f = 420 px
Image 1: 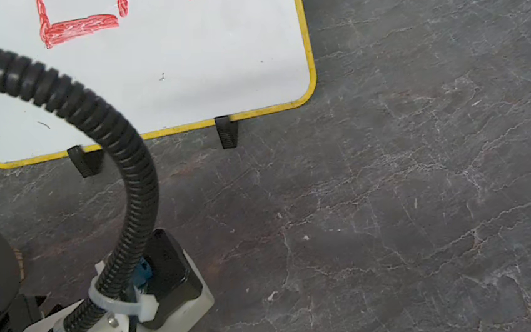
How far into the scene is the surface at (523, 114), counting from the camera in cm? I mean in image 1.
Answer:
32.4cm
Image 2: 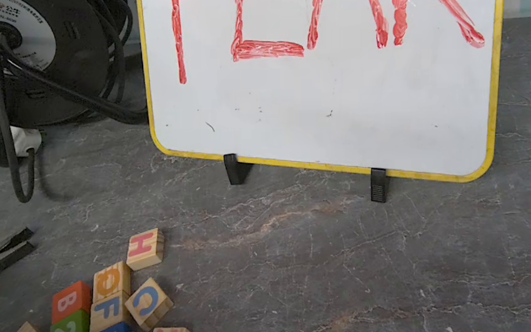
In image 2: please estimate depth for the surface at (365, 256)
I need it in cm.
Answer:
35.7cm
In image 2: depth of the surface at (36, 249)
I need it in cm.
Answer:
49.2cm
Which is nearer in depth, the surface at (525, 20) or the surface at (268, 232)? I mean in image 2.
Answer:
the surface at (268, 232)
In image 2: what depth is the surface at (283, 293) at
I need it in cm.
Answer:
36.1cm
